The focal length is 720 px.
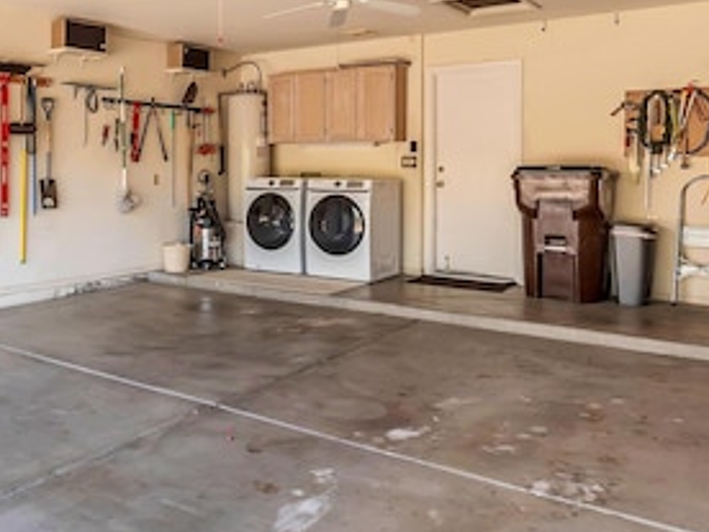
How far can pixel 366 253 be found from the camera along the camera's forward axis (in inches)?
284

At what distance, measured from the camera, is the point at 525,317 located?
5.75 meters

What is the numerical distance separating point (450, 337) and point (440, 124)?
2836 mm

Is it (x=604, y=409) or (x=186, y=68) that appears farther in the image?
(x=186, y=68)

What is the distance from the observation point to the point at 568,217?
21.0 feet

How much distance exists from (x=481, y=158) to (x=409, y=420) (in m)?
4.18

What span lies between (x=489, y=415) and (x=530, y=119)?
3.94 m

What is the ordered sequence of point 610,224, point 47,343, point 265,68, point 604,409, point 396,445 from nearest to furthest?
point 396,445, point 604,409, point 47,343, point 610,224, point 265,68

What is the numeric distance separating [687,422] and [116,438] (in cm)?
269

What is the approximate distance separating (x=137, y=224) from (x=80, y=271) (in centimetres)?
86

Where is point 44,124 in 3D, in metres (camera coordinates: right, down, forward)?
(-2.83, -1.28, 6.06)

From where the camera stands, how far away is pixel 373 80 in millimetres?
7440

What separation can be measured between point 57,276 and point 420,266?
369 cm

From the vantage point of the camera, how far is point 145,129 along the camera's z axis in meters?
7.18

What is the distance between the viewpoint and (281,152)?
8.41 m

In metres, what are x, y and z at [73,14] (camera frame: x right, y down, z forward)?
(-2.52, -2.26, 5.88)

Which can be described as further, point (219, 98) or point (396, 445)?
point (219, 98)

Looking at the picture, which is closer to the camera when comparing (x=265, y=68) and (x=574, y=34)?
(x=574, y=34)

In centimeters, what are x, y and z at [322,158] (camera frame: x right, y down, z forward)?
(-41, -126, 823)

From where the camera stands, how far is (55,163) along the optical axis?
6236 mm

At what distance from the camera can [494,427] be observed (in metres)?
3.71

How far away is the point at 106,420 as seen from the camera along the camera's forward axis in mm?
3478

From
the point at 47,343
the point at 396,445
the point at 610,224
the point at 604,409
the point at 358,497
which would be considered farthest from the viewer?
the point at 610,224
